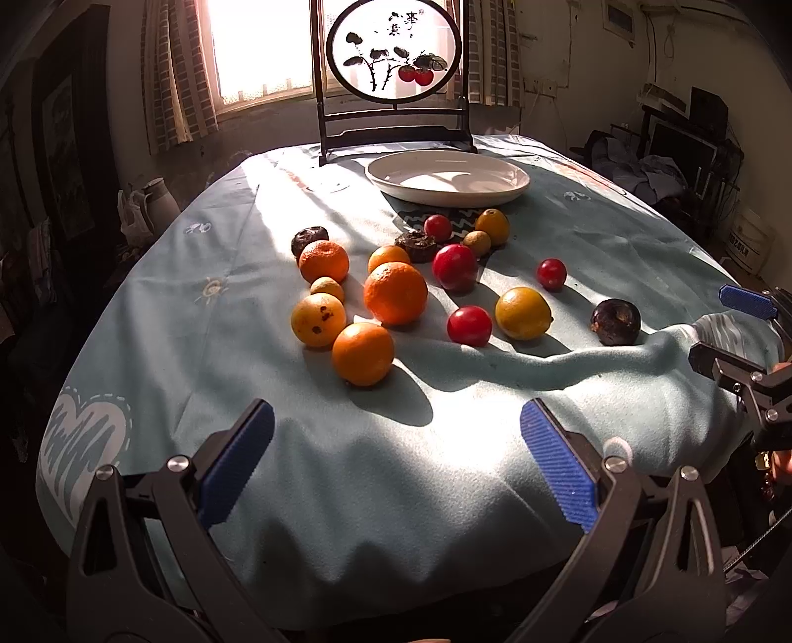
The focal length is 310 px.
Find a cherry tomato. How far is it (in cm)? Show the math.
Position in the image: (469, 327)
Endpoints: (448, 320), (492, 329)
Size in the image = sqrt((492 - 448)^2 + (329 - 320)^2) = 45 px
True size ≈ 3.0 cm
Distance from the camera = focal length * true size / size in the image = 310 * 3.0 / 45 = 20.7 cm
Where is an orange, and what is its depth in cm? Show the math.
Position in the image: (394, 291)
Endpoints: (364, 293), (427, 293)
Size in the image = 427 - 364 = 63 px
True size ≈ 4.4 cm
Distance from the camera = focal length * true size / size in the image = 310 * 4.4 / 63 = 21.7 cm
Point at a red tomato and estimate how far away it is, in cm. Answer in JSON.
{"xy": [551, 273], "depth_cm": 24.6}
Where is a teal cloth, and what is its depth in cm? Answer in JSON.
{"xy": [402, 494], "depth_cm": 12.4}
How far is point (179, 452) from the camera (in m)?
0.137
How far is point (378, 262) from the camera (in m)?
0.249
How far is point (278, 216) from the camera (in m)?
0.383
